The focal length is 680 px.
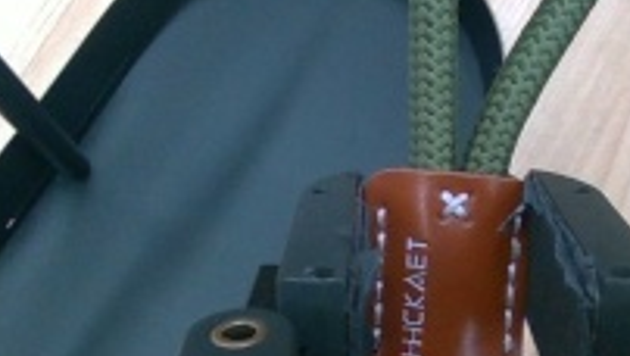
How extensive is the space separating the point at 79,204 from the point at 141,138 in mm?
35

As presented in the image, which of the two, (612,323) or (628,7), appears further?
(628,7)

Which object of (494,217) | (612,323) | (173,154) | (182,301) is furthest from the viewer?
(173,154)

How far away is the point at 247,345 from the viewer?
7.4cm

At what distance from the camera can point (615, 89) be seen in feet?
0.944

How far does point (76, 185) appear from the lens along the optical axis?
28.0 centimetres

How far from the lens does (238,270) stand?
0.874 feet

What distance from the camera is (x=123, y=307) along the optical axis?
0.263 meters

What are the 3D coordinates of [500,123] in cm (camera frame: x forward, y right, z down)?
(10.7, 3.0, -0.9)

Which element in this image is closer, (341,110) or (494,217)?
(494,217)

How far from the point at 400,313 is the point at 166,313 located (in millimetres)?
182

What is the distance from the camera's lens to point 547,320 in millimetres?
90

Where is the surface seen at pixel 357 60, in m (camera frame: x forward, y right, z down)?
(0.296, 0.019, -0.050)

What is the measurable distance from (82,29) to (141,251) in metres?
0.101

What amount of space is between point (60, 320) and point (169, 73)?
0.108m

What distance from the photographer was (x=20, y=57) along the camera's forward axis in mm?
302

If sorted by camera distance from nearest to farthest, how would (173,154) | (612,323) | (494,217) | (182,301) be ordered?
(612,323), (494,217), (182,301), (173,154)

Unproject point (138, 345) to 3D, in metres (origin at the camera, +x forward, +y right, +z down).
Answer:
(0.258, -0.065, 0.063)

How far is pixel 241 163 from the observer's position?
28.2 centimetres

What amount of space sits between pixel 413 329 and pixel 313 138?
193 mm

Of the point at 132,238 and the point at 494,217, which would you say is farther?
the point at 132,238

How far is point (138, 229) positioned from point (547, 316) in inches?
8.23

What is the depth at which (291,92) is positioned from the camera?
0.292m
